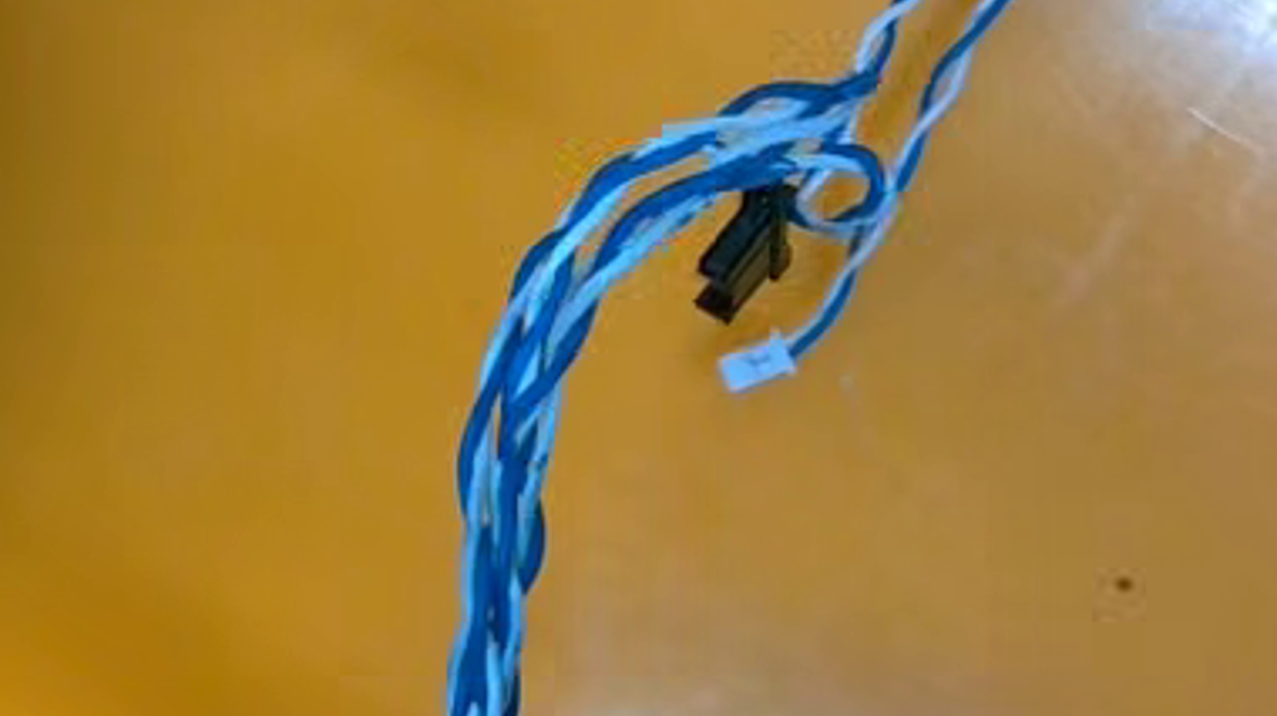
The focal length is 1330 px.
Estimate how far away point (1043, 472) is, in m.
0.17
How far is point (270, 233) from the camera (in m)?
0.17
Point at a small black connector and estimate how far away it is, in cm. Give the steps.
Position in the image: (747, 253)
Endpoints: (710, 313), (796, 184)
Size in pixels = √((796 - 710)² + (313 - 184)²) = 155 px
Actual size ≈ 1.9 cm
Depth = focal length × actual size / size in pixels = 1330 × 1.9 / 155 = 16.3 cm
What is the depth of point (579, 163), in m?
0.16
